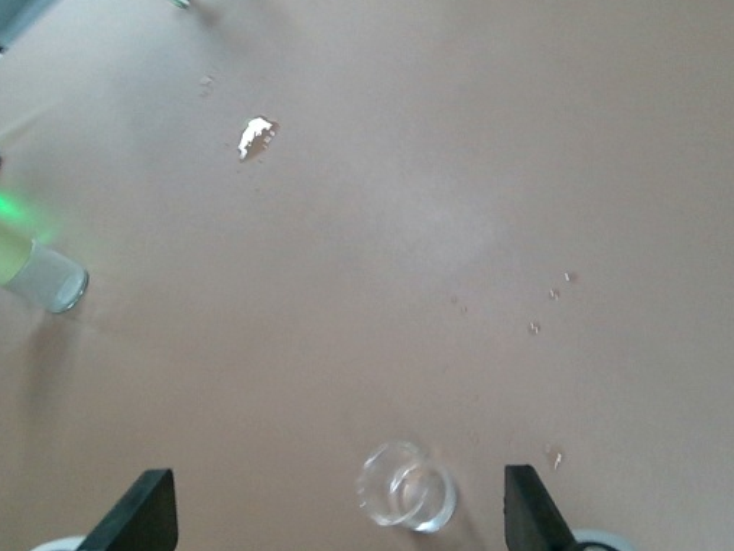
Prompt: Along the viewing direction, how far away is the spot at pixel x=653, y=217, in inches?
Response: 16.5 inches

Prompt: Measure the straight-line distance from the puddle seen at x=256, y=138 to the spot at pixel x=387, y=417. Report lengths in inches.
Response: 17.6 inches

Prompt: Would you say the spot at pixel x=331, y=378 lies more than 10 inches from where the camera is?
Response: Yes

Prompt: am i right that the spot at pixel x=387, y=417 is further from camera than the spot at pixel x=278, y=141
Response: No

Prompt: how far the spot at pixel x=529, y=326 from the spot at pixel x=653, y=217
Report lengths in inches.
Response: 4.9 inches

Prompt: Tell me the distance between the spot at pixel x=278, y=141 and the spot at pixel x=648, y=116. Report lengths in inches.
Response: 17.0 inches

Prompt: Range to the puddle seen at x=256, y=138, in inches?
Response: 29.3 inches

